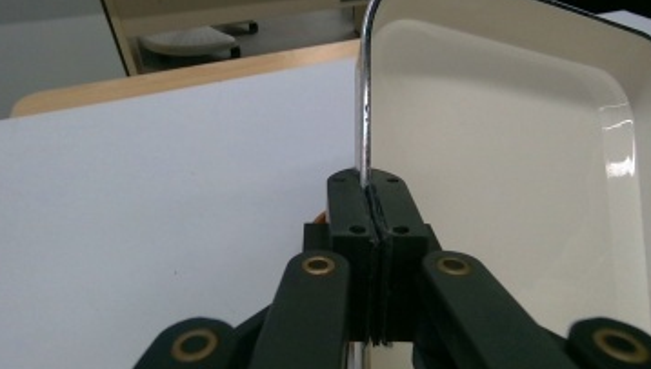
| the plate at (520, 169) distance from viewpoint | 187 millimetres |
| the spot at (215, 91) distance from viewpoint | 383 millimetres |
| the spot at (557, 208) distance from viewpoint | 188 millimetres |
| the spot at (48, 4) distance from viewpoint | 1081 millimetres |
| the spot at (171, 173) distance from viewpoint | 290 millimetres |
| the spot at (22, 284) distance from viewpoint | 217 millimetres |
